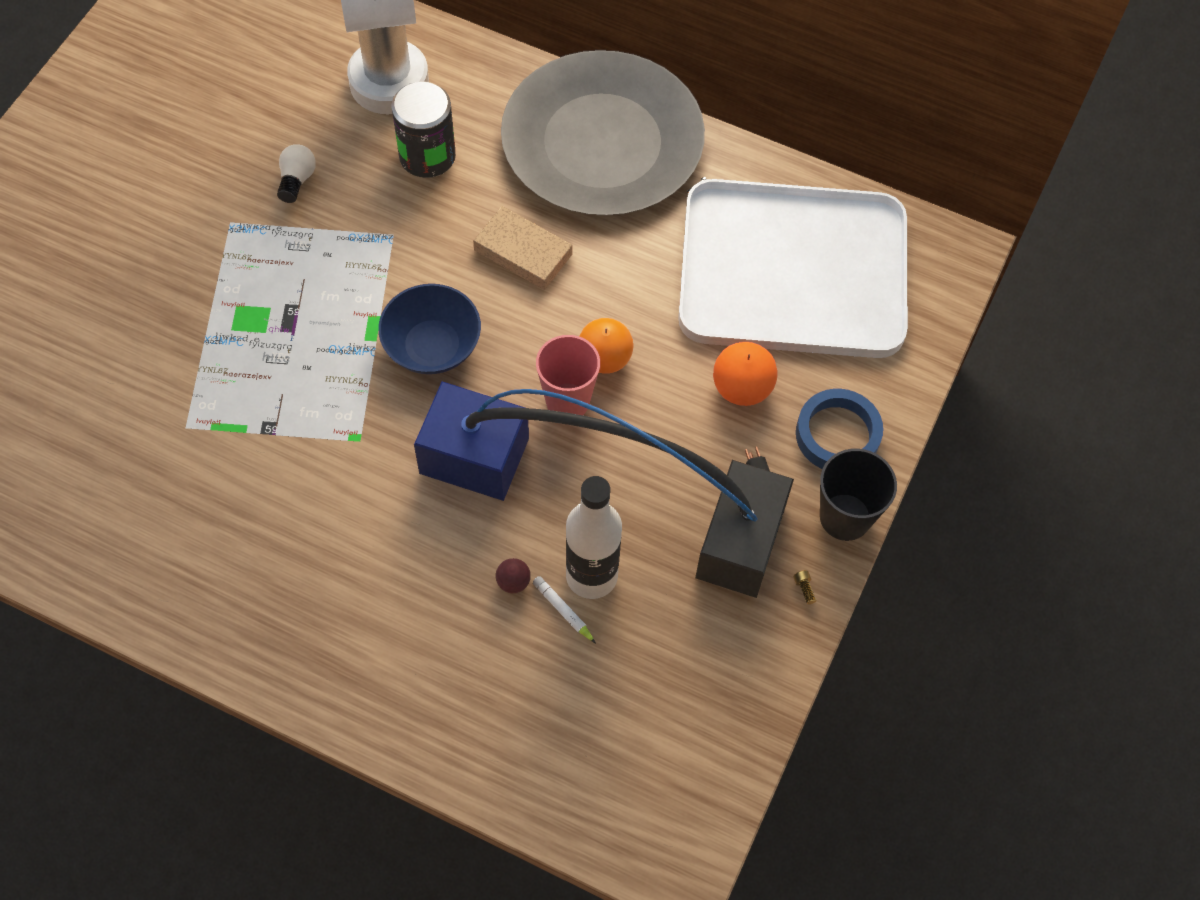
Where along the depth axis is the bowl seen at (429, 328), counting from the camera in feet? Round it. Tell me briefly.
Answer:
6 feet or so.
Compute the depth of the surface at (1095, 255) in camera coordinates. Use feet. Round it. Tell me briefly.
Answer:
I'd say 10 feet.
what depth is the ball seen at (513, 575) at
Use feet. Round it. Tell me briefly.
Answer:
Depth: 6 feet.
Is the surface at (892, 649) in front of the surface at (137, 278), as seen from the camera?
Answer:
No
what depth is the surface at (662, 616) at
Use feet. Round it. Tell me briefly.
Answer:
The surface at (662, 616) sits about 6 feet away.
